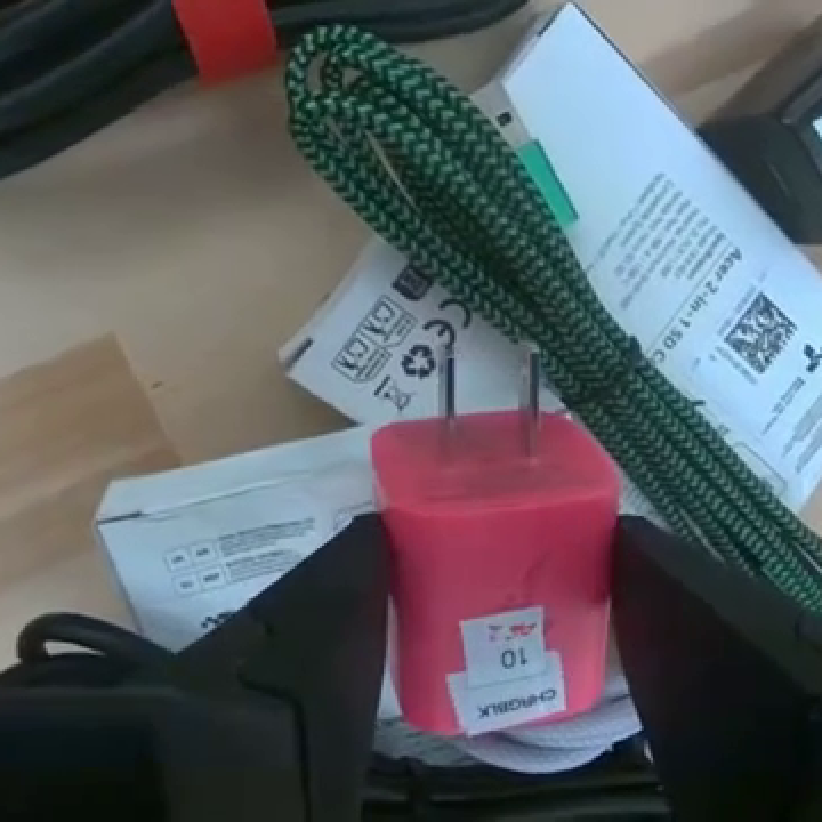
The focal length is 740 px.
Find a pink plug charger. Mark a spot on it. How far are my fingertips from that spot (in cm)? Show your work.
Where the fingertips would meet: at (502, 542), depth ≈ 10.9 cm
Pink plug charger: at (496, 480), depth ≈ 9.7 cm
Ahead = object depth - fingertip depth = 9.7 - 10.9 = -1.2 cm
Right of the fingertips ≈ -0.2 cm
Down from the fingertips ≈ -1.0 cm
Straight-line distance = √(ahead² + right² + down²) = √((-1.2)² + (-0.2)² + (-1.0)²) = 1.6 cm
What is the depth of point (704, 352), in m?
0.15
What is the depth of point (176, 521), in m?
0.12
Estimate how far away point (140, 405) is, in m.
0.14
